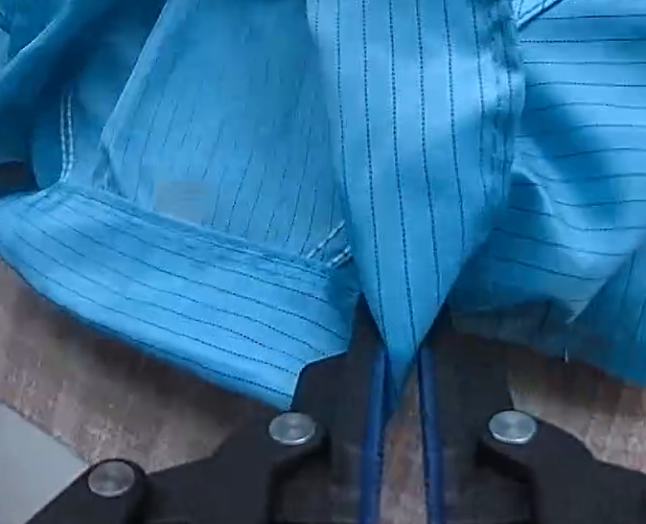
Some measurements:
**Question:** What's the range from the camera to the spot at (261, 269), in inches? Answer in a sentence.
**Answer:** The distance between the lens and the spot at (261, 269) is 5.5 inches.

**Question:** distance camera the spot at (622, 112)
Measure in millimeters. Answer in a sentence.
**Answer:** From the viewpoint of this photo, the spot at (622, 112) is 105 millimeters away.

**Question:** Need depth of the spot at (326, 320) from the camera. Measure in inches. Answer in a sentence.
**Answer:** The camera sees the spot at (326, 320) at a depth of 5.1 inches.

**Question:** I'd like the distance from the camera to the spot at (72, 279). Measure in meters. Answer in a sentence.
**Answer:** The spot at (72, 279) lies at roughly 0.156 meters from the camera.

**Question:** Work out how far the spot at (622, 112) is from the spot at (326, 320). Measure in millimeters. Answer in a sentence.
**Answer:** Going straight from the spot at (622, 112) to the spot at (326, 320) covers 77 millimeters.

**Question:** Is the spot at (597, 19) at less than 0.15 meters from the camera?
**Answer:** yes

